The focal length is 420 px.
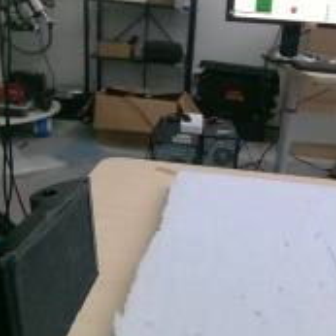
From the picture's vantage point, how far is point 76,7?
311.1 cm

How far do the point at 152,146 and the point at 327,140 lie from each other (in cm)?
89.7

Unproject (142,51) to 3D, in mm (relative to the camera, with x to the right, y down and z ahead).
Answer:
(-171, -830, 3074)

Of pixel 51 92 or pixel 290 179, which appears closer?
pixel 290 179

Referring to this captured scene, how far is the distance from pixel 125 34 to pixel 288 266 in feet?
10.447

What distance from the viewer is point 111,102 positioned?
2.558 m

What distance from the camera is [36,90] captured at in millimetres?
2940

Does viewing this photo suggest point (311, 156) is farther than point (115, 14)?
No

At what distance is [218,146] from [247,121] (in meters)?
1.150

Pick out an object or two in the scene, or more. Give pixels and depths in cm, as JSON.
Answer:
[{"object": "bare mat", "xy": [284, 280], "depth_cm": 27.0}]

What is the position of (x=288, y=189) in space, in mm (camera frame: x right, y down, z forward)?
(123, 22, 419)

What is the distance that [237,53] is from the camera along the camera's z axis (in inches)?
121.36

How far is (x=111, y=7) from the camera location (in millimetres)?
3210

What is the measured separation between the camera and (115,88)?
2877 millimetres

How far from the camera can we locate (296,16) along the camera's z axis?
165.1 centimetres

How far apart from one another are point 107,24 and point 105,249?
316.5 cm

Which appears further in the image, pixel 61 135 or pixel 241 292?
pixel 61 135

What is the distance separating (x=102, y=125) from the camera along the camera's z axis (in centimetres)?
261.1
